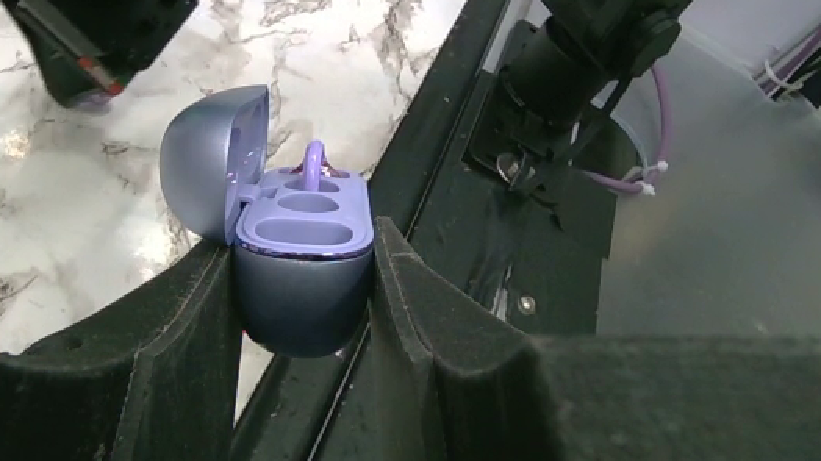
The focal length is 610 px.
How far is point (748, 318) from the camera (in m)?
0.410
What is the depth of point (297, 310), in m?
0.111
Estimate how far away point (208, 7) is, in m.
0.408
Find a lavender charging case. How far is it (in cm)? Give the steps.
Position in the image: (301, 241)
Edge pixels: (207, 97), (353, 332)
Apparent size = sqrt((353 - 207)**2 + (332 - 97)**2) = 277 px
Actual size ~ 5.4 cm
Depth = focal length * actual size / apparent size = 610 * 5.4 / 277 = 11.9 cm
